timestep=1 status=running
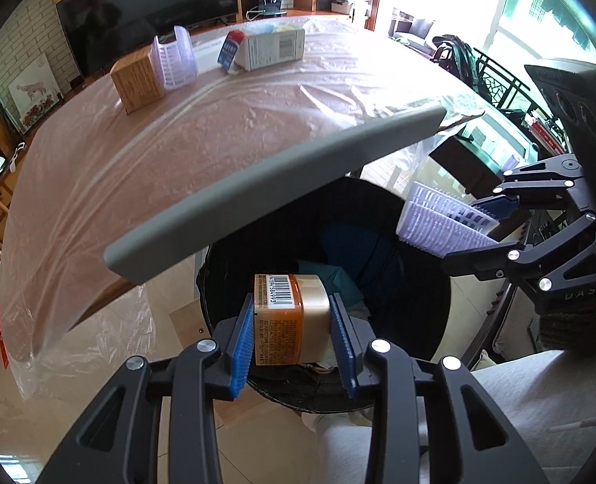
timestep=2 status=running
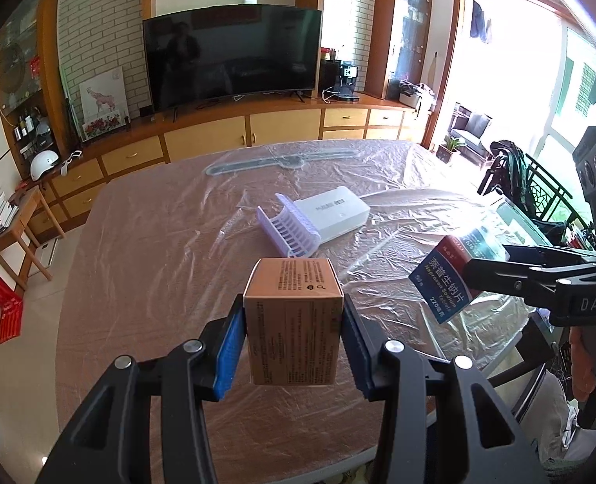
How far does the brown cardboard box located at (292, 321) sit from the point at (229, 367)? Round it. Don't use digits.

four centimetres

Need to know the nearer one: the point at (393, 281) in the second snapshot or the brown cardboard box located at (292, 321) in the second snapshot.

the brown cardboard box located at (292, 321) in the second snapshot

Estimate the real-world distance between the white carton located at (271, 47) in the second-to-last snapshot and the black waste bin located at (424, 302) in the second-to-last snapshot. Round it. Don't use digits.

thirty-three centimetres

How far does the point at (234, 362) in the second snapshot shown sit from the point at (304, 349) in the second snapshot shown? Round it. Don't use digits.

four centimetres

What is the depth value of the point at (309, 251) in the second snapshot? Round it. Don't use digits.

twenty-three centimetres

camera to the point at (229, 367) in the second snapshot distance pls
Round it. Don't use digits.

eight centimetres

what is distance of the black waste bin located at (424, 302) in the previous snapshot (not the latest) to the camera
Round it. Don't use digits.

twenty-three centimetres

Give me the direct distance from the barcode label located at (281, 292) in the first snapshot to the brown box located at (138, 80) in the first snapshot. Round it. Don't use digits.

twenty-five centimetres

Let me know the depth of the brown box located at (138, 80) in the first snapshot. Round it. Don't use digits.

sixteen centimetres

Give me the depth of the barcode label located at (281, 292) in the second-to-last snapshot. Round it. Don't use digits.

eleven centimetres

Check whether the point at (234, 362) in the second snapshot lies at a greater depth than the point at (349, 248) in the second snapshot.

no

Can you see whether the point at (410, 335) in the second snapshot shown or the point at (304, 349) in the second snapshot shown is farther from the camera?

the point at (410, 335) in the second snapshot shown

